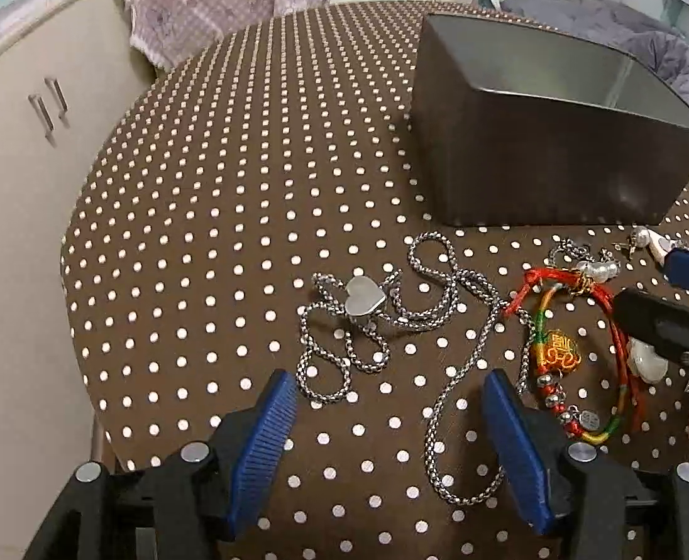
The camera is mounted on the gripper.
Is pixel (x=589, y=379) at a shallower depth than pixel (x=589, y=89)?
Yep
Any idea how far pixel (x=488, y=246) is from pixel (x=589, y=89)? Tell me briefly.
approx 0.146 m
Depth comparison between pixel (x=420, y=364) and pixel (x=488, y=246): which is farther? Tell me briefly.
Pixel (x=488, y=246) is farther.
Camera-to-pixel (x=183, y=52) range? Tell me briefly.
0.898 m.
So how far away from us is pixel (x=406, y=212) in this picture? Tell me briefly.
Close to 0.169 m.
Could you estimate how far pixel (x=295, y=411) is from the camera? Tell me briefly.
Looks like 0.118 m.
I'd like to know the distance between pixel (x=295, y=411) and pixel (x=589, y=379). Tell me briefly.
Somewhere around 0.107 m.
